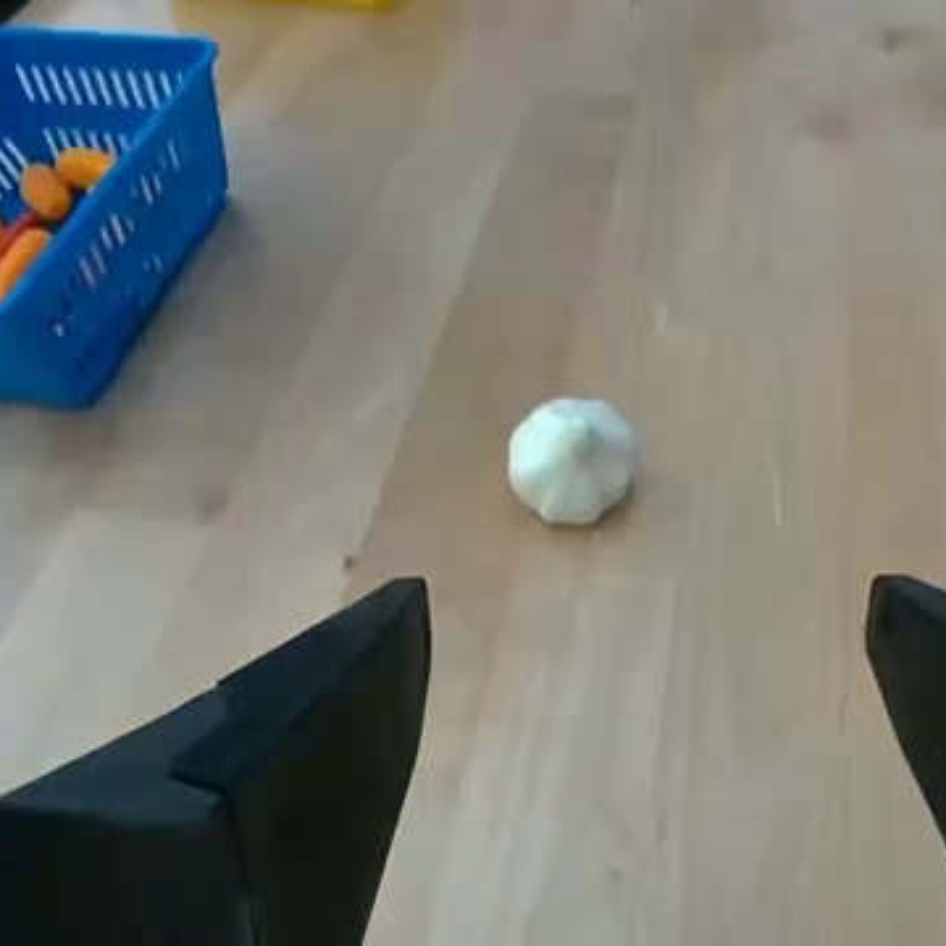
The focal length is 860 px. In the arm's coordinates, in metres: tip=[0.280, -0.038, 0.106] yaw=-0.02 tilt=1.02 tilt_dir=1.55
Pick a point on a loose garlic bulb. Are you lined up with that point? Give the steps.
Loose garlic bulb: pixel (568, 458)
Going straight down, the gripper lands at: (615, 865)
Gap right in the picture ~ -0.010 m
Gap up in the picture ~ 0.101 m
Picture right, in the arm's axes = (cos(yaw), sin(yaw)) = (cos(-0.02), sin(-0.02)) = (1.000, -0.020)
Picture up, in the arm's axes = (-sin(yaw), cos(yaw)) = (0.020, 1.000)
Move = gap right * picture right + gap up * picture up = -0.010 * (1.000, -0.020) + 0.101 * (0.020, 1.000) = (-0.008, 0.101) m
Goal = tip + move = (0.280, -0.038) + (-0.008, 0.101) = (0.272, 0.063) m
Distance to move = sqrt((-0.008)**2 + 0.101**2) = 0.101 m
Lined up (within 0.02 m)? 0.101 >= 0.02, so no
